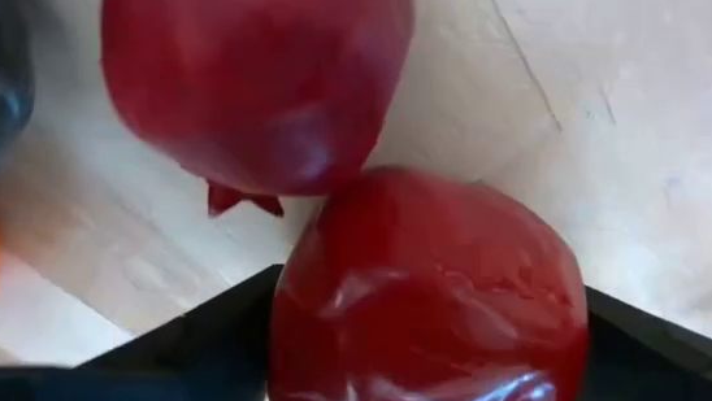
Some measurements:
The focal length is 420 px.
nearer of pixel (186, 240) and pixel (0, 72): pixel (0, 72)
pixel (352, 315) depth from viewpoint: 67 mm
closer one (pixel (623, 87), pixel (265, 148)): pixel (265, 148)
pixel (335, 165) z-depth: 66 mm
pixel (520, 239) camera depth: 74 mm
Euclidean distance pixel (186, 240) to pixel (335, 165): 67 mm
